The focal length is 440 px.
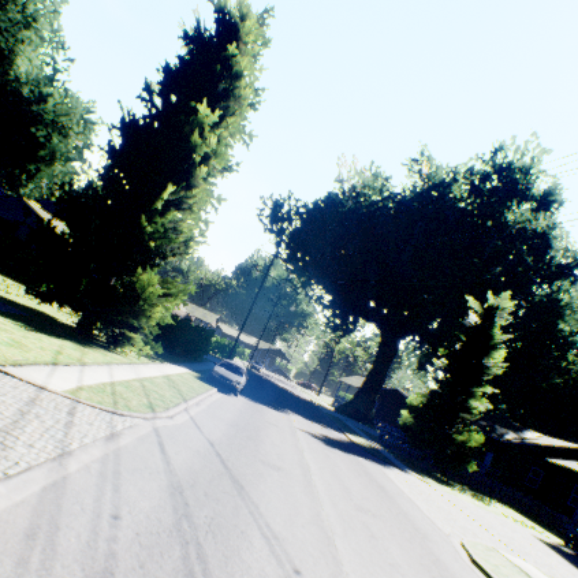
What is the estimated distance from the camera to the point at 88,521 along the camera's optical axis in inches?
177

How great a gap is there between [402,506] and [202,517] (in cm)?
1009

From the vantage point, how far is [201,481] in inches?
297

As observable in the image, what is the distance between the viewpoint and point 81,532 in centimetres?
423

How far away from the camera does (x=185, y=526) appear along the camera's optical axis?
549 cm

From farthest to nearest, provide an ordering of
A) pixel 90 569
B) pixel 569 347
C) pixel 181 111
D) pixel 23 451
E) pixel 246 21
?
1. pixel 569 347
2. pixel 246 21
3. pixel 181 111
4. pixel 23 451
5. pixel 90 569

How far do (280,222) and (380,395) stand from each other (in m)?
31.0

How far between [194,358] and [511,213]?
157 feet

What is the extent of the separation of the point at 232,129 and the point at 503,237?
45.4 m

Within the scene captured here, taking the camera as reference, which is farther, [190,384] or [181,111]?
[181,111]

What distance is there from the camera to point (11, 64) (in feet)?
92.3

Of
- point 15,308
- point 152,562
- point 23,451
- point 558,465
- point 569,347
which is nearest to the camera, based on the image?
point 152,562

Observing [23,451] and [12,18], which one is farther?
[12,18]

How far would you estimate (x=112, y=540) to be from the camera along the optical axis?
4.37m

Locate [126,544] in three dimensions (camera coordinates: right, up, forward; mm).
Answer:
(-1829, -2878, 4414)

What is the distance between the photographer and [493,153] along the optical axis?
62449 mm

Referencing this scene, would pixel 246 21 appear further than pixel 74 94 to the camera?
No

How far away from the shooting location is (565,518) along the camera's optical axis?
3258 centimetres

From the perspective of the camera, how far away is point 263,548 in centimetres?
598

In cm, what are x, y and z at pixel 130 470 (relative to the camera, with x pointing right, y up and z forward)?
(-256, -293, 647)

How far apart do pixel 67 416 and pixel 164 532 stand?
3673 mm

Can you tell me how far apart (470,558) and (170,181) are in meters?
17.9

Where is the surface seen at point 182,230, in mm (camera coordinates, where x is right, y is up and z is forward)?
(-5494, 2842, 22149)
